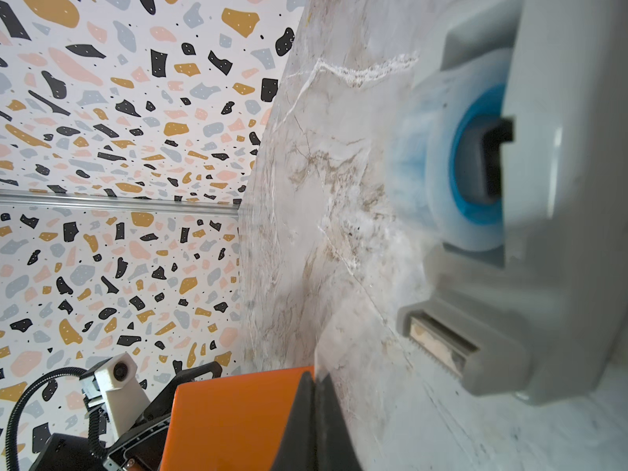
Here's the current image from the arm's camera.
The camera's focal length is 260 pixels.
> Depth check: is the spot at x=177, y=83 in front of the white tape dispenser at x=555, y=245 from the camera's point of view?
(a) Yes (b) No
(b)
> Depth check: is the spot at x=155, y=173 in front of the spot at x=284, y=344 from the camera's point of view?
(a) Yes (b) No
(b)
> Depth check: is the spot at x=586, y=118 in front of the spot at x=419, y=272 from the camera's point of view?
(a) No (b) Yes
(b)
